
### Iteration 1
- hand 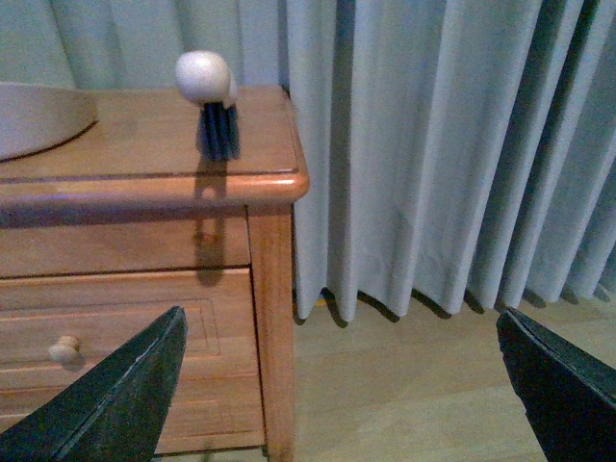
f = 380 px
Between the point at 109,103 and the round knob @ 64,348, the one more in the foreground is the round knob @ 64,348.

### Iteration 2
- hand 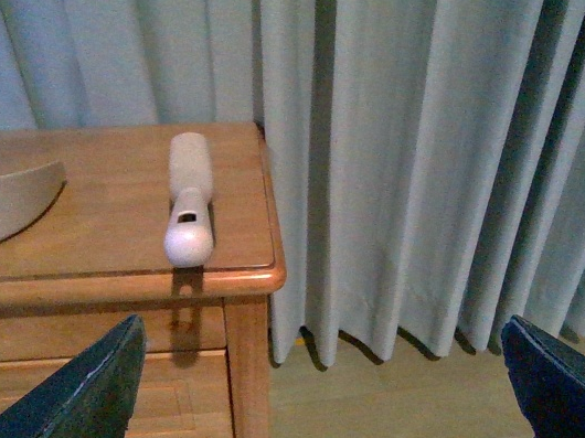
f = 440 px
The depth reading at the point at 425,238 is 85 centimeters.
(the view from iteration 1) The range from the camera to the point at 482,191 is 73 centimeters.
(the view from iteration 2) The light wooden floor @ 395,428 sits 83 centimeters from the camera.

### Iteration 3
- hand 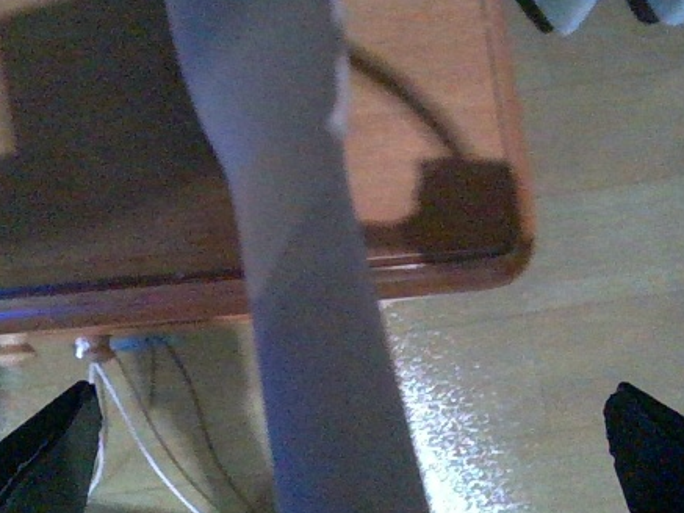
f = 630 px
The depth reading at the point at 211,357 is 69 centimeters.
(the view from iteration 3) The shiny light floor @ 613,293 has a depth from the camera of 73 centimeters.

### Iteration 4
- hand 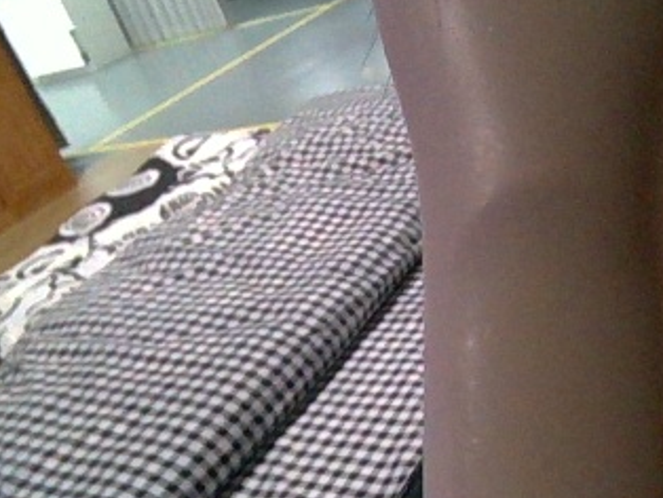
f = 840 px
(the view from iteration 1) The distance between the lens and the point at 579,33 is 63 centimeters.
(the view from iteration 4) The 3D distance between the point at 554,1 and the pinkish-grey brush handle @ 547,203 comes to 2 centimeters.
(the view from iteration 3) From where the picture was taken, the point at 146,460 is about 66 centimeters away.
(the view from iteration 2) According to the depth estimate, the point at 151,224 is 43 centimeters from the camera.
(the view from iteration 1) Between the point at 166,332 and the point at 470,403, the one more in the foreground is the point at 166,332.
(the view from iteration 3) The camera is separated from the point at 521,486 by 69 centimeters.
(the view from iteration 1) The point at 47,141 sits 37 centimeters from the camera.
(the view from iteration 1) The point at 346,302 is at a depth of 84 centimeters.
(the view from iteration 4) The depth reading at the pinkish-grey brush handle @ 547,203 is 7 centimeters.
